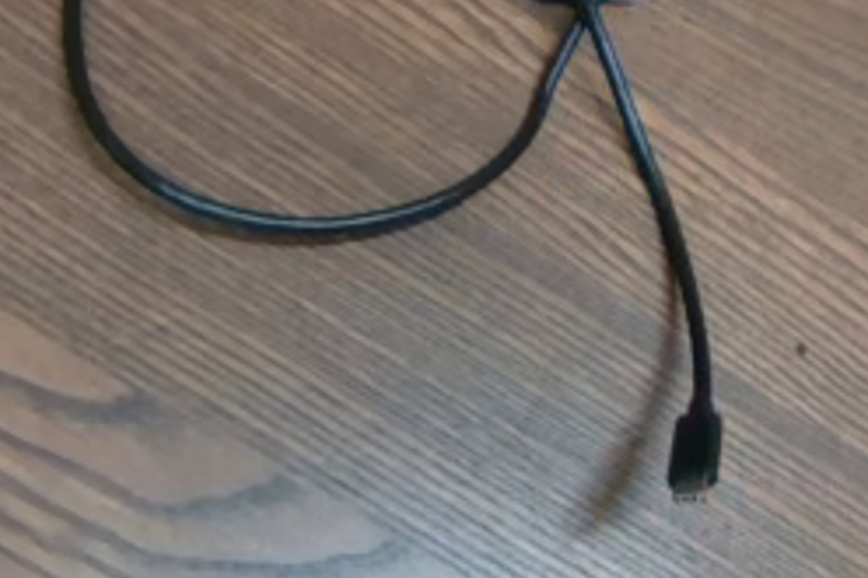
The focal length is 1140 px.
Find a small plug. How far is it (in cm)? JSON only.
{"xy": [698, 436], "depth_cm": 27.8}
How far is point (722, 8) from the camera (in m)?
0.372
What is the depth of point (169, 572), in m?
0.255
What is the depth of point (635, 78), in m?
0.350
